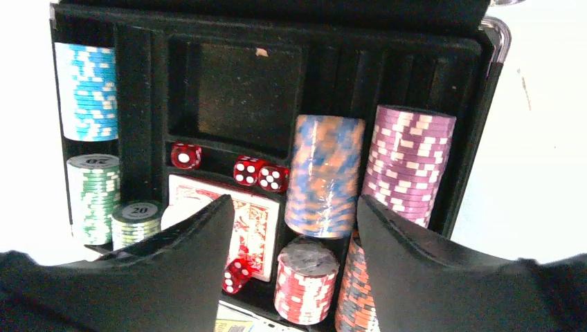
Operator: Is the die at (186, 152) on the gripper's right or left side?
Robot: Left
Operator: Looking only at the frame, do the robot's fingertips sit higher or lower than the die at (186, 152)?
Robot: Lower
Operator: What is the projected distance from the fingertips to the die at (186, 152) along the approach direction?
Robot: 6.4 cm
